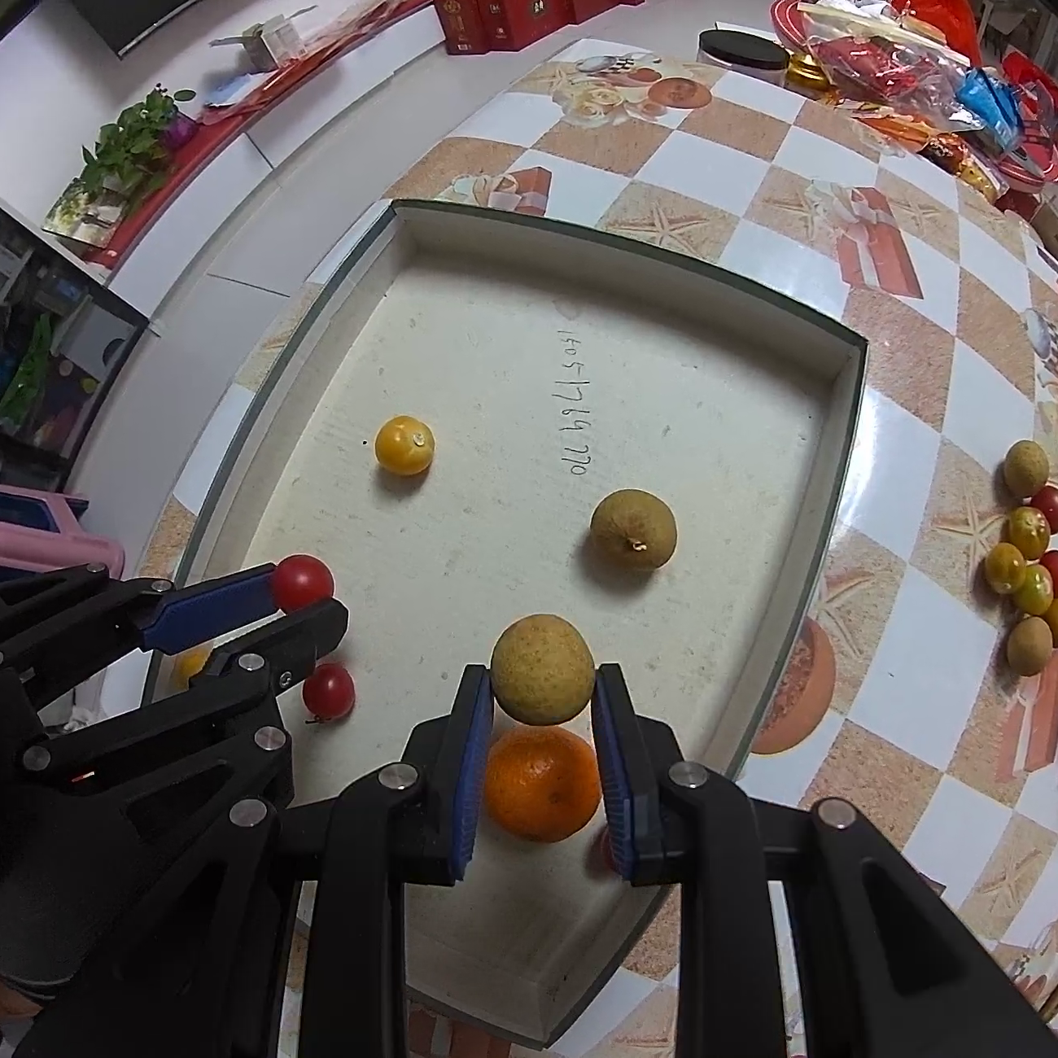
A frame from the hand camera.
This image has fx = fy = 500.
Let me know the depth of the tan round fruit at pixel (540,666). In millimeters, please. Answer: Close to 111 mm.
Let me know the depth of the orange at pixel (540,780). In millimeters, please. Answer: Close to 138 mm.
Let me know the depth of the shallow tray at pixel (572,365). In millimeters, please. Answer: Close to 190 mm.
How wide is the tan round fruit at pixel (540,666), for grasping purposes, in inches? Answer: Somewhere near 1.0 in.
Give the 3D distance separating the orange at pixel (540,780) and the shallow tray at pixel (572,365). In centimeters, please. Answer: ~15.2 cm
